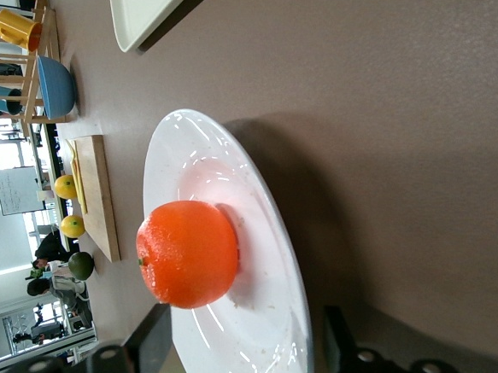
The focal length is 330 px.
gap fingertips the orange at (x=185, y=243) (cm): 6.0
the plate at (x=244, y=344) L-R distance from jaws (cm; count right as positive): -0.7
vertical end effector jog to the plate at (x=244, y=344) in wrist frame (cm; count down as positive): 5.6
